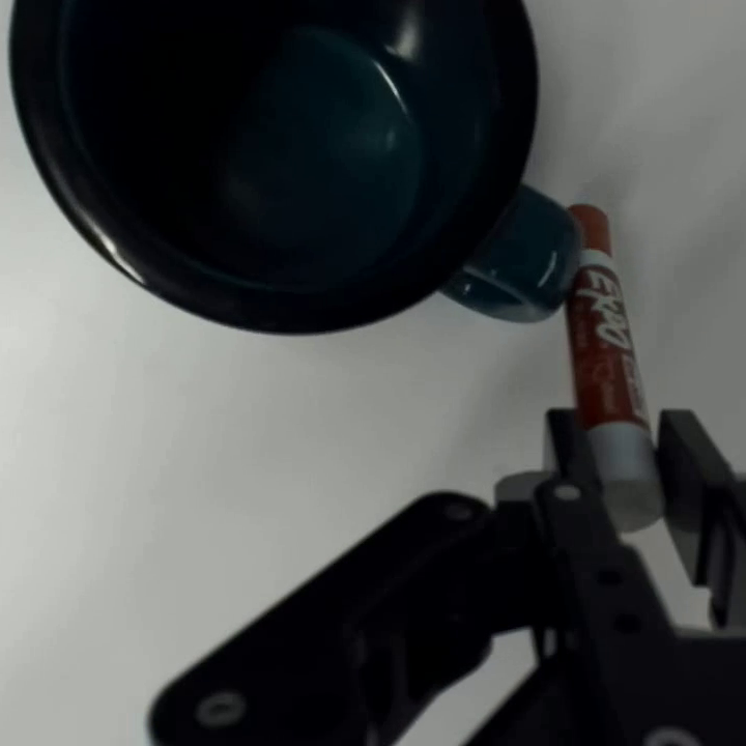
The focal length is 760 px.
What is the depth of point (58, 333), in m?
0.233
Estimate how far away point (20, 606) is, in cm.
23.6
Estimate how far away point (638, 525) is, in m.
0.163
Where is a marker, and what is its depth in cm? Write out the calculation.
Position in the image: (608, 342)
Edge pixels: (572, 374), (636, 362)
Span in the image = √((636 - 572)² + (374 - 362)²) = 65 px
Real span ≈ 1.6 cm
Depth = focal length · real span / span in the image = 760 · 1.6 / 65 = 18.7 cm
